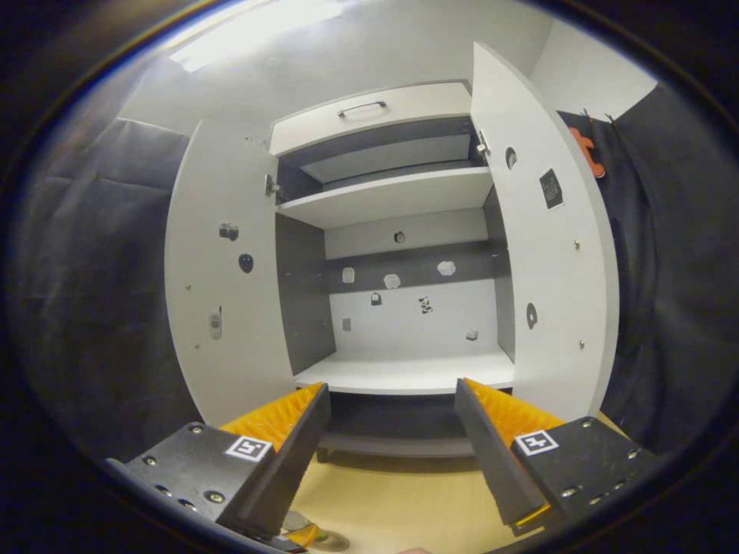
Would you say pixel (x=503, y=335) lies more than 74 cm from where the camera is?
no
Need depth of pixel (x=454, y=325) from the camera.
roughly 68.1 cm
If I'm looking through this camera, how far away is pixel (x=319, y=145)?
roughly 51.1 cm
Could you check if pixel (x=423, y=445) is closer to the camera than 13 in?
no
